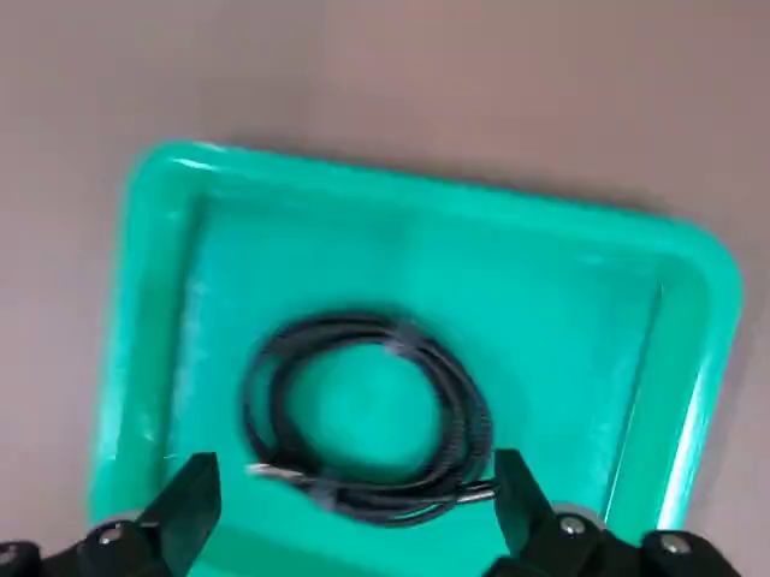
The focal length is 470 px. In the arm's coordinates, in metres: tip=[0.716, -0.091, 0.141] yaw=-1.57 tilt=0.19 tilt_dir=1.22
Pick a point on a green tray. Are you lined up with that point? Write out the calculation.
Green tray: pixel (578, 313)
Spot straight below the gripper: (411, 367)
Offset right in the image: about 0.097 m
Offset up in the image: about 0.035 m
Image right, in the arm's axes = (cos(yaw), sin(yaw)) = (cos(-1.57), sin(-1.57)) = (0.001, -1.000)
Image up, in the arm's axes = (-sin(yaw), cos(yaw)) = (1.000, 0.001)
Move = offset right * image right + offset up * image up = 0.097 * (0.001, -1.000) + 0.035 * (1.000, 0.001) = (0.035, -0.097) m
Target = tip + move = (0.716, -0.091) + (0.035, -0.097) = (0.751, -0.188) m
Length of the move = sqrt(0.035^2 + (-0.097)^2) = 0.103 m
Lined up (within 0.02 m)? 0.103 >= 0.02, so no
